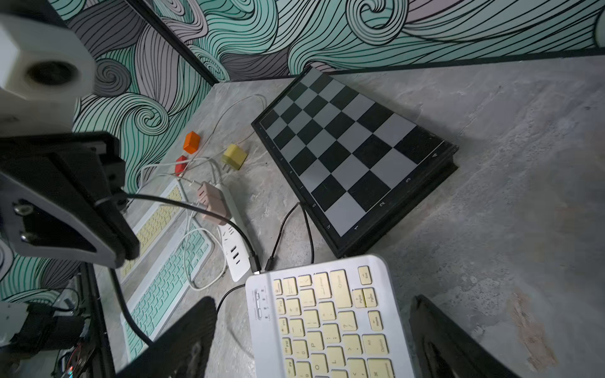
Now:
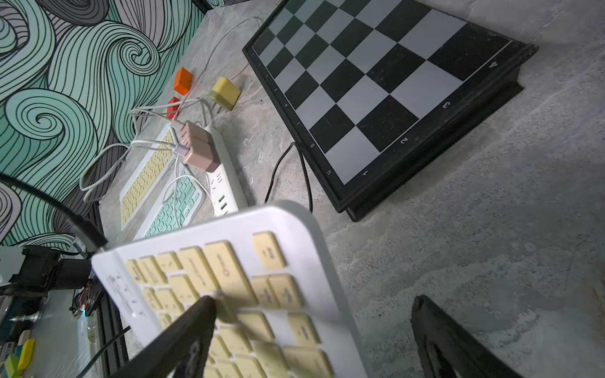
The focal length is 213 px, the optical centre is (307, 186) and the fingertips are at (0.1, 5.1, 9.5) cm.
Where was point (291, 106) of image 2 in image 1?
[295, 173]
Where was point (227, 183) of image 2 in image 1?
[238, 234]
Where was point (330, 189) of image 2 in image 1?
[330, 240]
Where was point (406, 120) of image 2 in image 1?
[382, 189]
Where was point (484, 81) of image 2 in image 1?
[430, 166]
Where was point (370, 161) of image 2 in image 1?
[359, 219]
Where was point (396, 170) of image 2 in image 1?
[378, 225]
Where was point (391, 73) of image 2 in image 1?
[370, 154]
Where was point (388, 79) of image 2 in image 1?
[368, 158]
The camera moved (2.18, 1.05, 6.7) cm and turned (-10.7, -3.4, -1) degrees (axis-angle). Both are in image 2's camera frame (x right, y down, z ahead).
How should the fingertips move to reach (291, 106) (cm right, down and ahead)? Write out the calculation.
Same point in image 1: (295, 173)
Lens distortion: small, but non-square pixels can throw off triangulation
Depth by eye ≈ 26.7 cm
Right of the camera ≈ -2.0 cm
Down from the camera ≈ -9.4 cm
From the fingertips = (right, down, depth) - fingertips = (-2.0, -9.4, 26.7) - (0.1, 5.1, 9.5) = (-2.1, -14.5, 17.2) cm
If I closed now, would that point be between the fingertips? no
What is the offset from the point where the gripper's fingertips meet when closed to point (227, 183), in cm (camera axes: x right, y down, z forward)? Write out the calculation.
Same point in image 1: (238, 234)
Lens distortion: small
Corrected for the turn = (238, 234) rotated by (10.7, 3.4, 1) degrees = (253, 192)
Parallax in x = 253 - 227 = 26 px
Pixels from centre = 253 - 307 = -54 px
Depth = (focal length * move right - pixels from centre * move ahead) / parallax = (213 * 2.18 - (-54) * 6.7) / 26 = (464.34 - (-361.8)) / 26 = 826.14 / 26 = 31.8 cm
Right of the camera ≈ -12.1 cm
Down from the camera ≈ -0.5 cm
From the fingertips = (right, down, depth) - fingertips = (-12.1, -0.5, 31.8) - (0.1, 5.1, 9.5) = (-12.2, -5.6, 22.3) cm
If I closed now, would that point be between the fingertips? no
